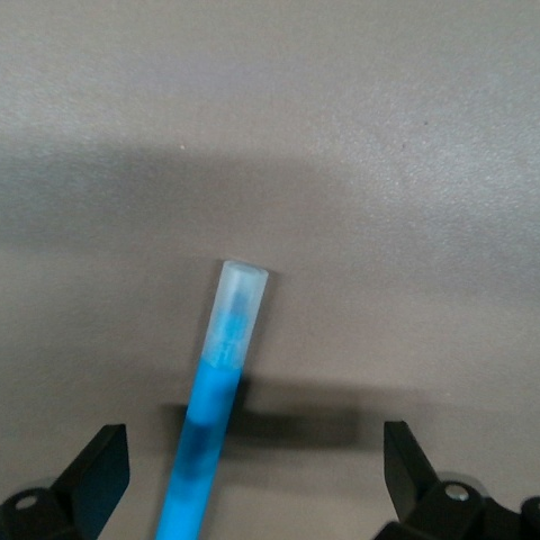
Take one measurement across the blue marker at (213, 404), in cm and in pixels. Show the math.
Physical size ≈ 1.5 cm
Edges: (191, 399), (231, 409)
Size in pixels = √((231 - 191)² + (409 - 399)²) = 41 px
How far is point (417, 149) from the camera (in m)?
0.142
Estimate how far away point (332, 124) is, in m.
0.141
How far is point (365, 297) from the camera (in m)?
0.151
